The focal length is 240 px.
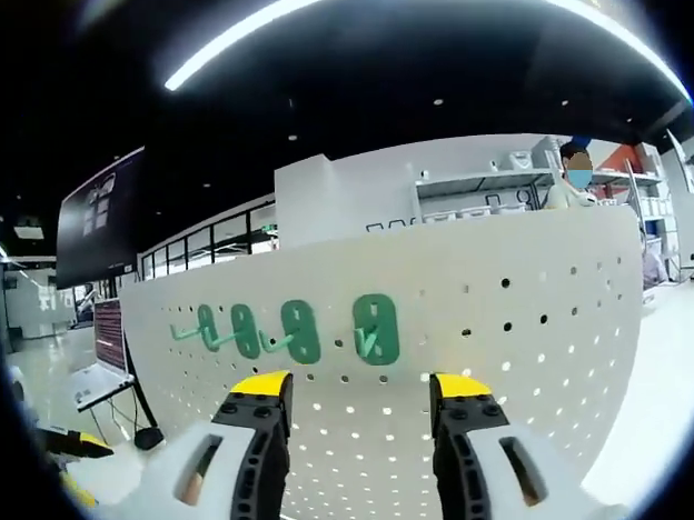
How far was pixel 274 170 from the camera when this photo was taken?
9.974ft

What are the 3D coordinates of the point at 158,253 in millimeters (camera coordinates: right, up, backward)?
(-5034, 199, -4789)

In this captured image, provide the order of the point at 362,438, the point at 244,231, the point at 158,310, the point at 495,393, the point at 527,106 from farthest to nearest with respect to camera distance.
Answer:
the point at 244,231 > the point at 527,106 > the point at 158,310 > the point at 362,438 > the point at 495,393

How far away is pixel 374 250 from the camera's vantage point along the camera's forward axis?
134 millimetres

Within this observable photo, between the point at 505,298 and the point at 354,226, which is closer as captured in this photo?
the point at 505,298

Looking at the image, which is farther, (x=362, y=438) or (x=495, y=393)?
(x=362, y=438)

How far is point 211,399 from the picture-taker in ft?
0.620

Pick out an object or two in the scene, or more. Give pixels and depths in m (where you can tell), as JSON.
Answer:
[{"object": "plate", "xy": [523, 336], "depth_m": 0.105}, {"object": "laptop", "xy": [99, 360]}, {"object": "green hooks", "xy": [376, 328], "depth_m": 0.133}, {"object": "person", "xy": [576, 170]}]

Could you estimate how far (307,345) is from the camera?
0.148m

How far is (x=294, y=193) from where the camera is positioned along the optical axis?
285.4 cm

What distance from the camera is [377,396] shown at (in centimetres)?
13.3

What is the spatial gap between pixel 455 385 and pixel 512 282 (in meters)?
0.066

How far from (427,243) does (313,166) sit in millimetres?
2967

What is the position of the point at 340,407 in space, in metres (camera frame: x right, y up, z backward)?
(-0.005, -0.102, -0.141)

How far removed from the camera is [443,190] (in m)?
2.158

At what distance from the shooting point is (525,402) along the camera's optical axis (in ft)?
0.328

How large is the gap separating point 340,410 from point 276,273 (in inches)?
4.17

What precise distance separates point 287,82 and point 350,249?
2.247 metres
